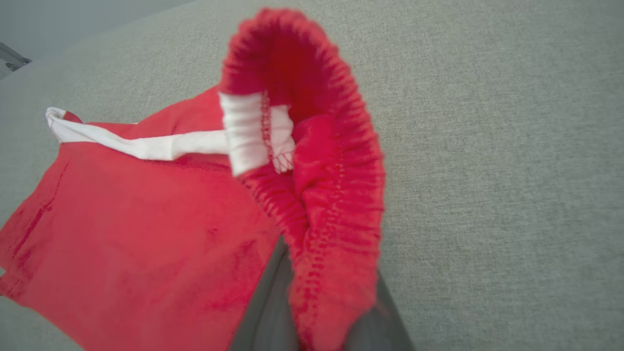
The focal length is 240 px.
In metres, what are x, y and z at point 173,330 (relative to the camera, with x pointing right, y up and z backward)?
(-0.075, -0.086, -0.127)

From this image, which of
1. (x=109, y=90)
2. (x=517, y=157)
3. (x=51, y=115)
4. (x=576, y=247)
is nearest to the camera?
(x=576, y=247)

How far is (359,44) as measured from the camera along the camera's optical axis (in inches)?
7.76

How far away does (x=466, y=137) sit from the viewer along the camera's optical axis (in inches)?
5.82

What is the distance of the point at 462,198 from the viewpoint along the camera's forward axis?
135 mm

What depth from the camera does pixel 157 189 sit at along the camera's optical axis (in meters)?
0.16

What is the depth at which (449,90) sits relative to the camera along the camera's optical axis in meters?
0.16

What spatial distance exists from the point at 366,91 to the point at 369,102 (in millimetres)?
10

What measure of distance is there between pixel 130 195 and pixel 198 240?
0.222ft

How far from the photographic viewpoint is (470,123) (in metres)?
0.15

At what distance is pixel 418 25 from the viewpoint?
194mm

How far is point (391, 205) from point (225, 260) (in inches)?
3.91

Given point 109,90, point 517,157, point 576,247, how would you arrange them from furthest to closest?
point 109,90 > point 517,157 > point 576,247

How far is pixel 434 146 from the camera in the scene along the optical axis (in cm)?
15.0

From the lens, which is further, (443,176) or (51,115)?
(51,115)

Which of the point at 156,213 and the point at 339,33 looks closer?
the point at 156,213

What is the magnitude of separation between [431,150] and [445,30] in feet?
0.36

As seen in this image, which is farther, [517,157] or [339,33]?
[339,33]

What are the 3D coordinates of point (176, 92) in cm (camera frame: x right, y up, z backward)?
(-12.7, 7.7, -22.2)

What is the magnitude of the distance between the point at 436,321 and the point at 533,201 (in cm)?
8.4

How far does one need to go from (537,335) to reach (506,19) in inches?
8.53

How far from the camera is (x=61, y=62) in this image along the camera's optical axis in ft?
1.07

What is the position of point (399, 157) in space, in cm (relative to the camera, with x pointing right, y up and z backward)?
(5.6, 1.1, -15.2)
